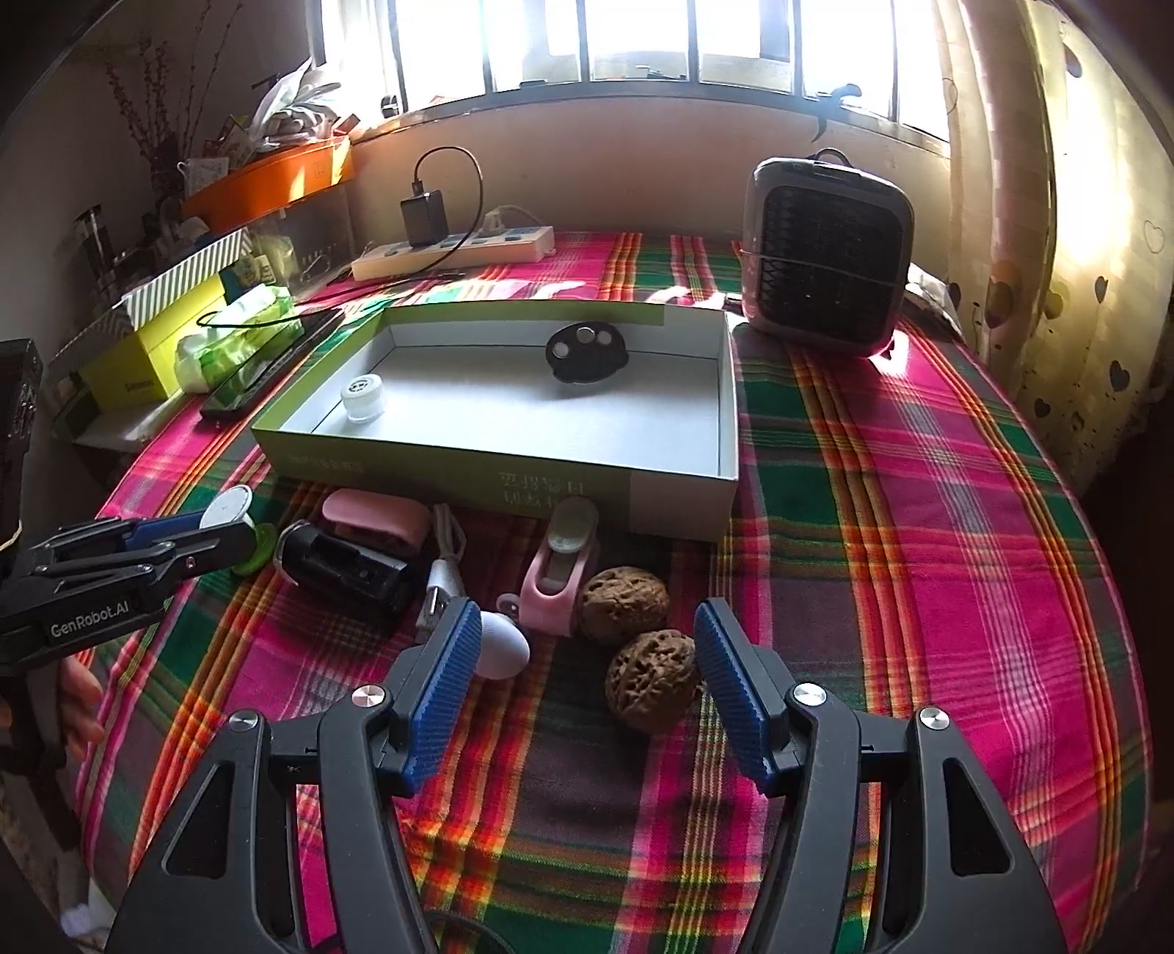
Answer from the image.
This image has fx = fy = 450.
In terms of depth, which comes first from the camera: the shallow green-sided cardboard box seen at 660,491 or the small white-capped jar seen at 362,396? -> shallow green-sided cardboard box
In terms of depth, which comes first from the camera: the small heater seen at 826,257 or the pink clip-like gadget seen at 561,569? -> pink clip-like gadget
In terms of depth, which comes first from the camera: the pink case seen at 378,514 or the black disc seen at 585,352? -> pink case
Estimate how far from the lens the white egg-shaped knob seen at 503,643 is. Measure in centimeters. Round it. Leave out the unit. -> 13
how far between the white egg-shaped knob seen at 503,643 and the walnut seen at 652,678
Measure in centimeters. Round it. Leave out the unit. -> 5
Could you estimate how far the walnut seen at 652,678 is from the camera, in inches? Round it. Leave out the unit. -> 5
